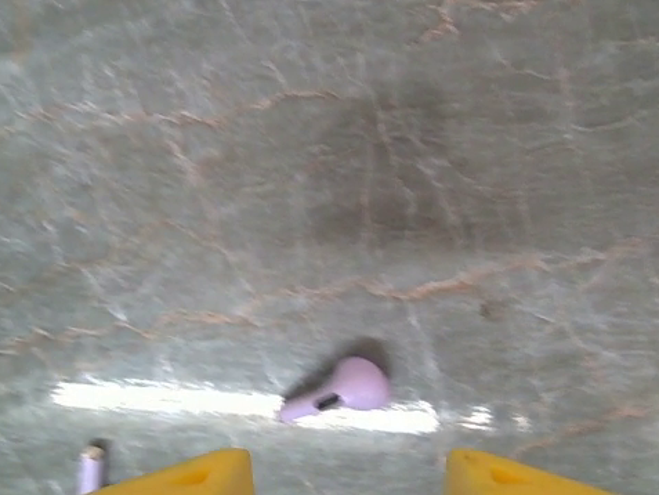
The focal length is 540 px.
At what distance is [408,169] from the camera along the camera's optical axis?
13.9 cm

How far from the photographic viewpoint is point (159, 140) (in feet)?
0.471

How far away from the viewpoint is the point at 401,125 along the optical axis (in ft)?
0.448

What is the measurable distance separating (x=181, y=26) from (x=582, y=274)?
0.120 meters

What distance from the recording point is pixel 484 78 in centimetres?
13.2

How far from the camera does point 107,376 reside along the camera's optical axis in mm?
159

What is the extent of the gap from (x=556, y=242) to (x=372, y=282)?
0.049 metres

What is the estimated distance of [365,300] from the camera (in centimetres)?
14.7

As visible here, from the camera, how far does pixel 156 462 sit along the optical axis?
6.45 inches

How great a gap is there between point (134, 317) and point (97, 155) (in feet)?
0.149

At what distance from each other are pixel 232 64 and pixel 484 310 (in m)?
0.091

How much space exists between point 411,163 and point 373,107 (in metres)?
0.017

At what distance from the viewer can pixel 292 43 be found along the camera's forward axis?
0.444 feet

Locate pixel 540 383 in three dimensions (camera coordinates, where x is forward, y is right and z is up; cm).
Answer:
(14.7, 5.9, -3.8)

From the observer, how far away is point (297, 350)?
0.152m

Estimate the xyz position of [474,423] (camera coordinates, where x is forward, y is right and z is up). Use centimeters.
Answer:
(15.1, 4.2, -5.0)

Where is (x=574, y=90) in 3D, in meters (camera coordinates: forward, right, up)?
(0.131, 0.060, 0.038)
